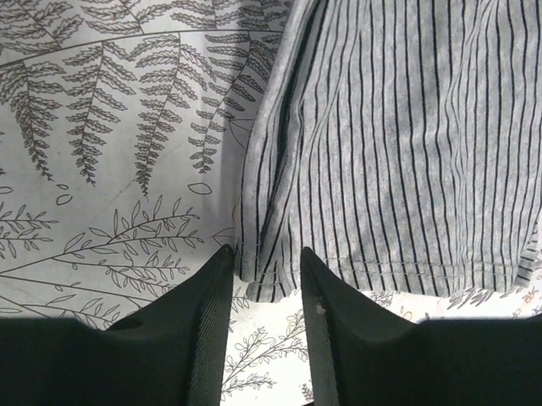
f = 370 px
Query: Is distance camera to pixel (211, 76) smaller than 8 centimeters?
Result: no
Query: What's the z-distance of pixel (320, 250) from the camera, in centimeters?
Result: The distance from the camera to pixel (320, 250) is 16.4 centimeters.
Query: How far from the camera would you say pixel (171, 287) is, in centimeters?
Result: The z-distance from the camera to pixel (171, 287) is 14.5 centimeters.
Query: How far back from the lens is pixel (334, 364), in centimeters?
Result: Relative to the camera, pixel (334, 364) sits at a depth of 6.5 centimeters.
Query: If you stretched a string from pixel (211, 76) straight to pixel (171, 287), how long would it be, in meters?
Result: The estimated distance from pixel (171, 287) to pixel (211, 76) is 0.082 meters.
